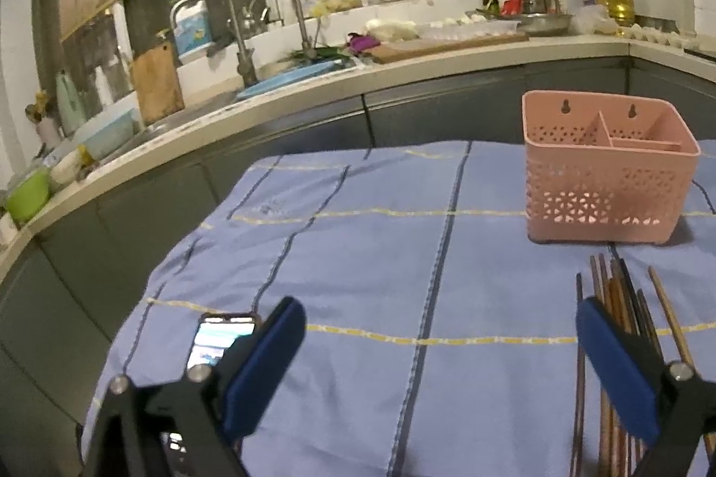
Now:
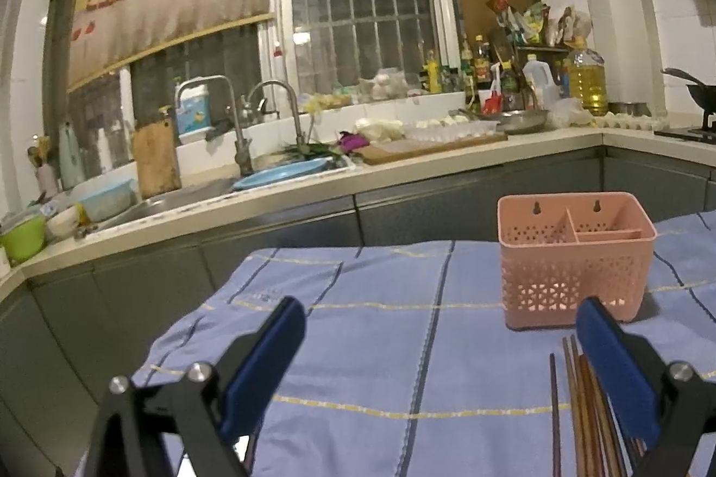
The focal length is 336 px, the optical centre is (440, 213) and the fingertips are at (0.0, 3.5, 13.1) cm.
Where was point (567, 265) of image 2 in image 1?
[601, 172]
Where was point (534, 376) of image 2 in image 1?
[559, 299]
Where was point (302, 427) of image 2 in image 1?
[301, 357]
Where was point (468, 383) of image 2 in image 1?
[485, 304]
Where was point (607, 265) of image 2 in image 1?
[645, 177]
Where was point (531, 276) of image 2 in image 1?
[559, 182]
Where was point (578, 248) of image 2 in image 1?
[612, 153]
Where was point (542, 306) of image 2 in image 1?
[570, 218]
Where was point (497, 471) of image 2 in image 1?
[515, 413]
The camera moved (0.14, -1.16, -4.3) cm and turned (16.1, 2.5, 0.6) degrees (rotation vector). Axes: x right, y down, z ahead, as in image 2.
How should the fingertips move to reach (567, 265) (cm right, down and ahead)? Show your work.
In image 1: (601, 172)
Lens distortion: too large to triangulate
Estimated depth ≈ 30.2 cm
Right of the camera ≈ 12.2 cm
Down from the camera ≈ 5.0 cm
From the fingertips = (right, down, depth) - fingertips = (12.2, 5.0, 30.2) - (0.0, 3.5, 13.1) = (12.2, 1.5, 17.1) cm
Is that point where the fingertips would close? no
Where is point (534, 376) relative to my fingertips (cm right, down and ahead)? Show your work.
In image 1: (559, 299)
Lens distortion: too large to triangulate
Estimated depth ≈ 27.4 cm
Right of the camera ≈ 8.7 cm
Down from the camera ≈ 15.0 cm
From the fingertips = (right, down, depth) - fingertips = (8.7, 15.0, 27.4) - (0.0, 3.5, 13.1) = (8.7, 11.5, 14.3) cm
Is that point where the fingertips would close? no
